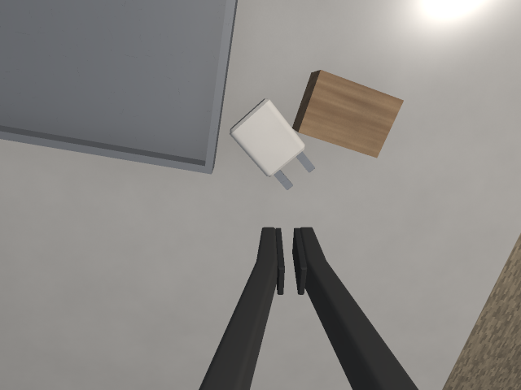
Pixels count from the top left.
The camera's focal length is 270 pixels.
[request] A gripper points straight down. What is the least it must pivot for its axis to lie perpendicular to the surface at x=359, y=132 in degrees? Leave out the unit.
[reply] 0
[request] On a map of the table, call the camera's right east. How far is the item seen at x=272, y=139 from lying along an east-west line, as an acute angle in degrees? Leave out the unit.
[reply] 50
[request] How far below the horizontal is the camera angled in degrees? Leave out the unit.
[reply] 69
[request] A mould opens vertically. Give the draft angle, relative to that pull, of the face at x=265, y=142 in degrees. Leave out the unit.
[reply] 90
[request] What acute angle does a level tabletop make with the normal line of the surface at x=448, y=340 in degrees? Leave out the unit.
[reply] 90
